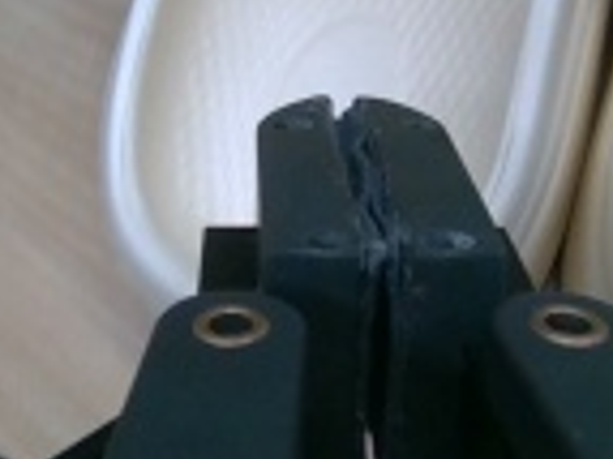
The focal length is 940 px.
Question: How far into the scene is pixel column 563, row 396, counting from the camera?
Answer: 2.6 inches

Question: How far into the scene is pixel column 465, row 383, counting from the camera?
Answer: 3.2 inches

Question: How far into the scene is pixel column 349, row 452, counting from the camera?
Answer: 3.3 inches

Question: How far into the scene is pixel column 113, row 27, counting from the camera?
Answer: 9.0 inches

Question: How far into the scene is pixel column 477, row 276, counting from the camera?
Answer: 3.1 inches

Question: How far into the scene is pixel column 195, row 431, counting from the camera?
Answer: 2.4 inches

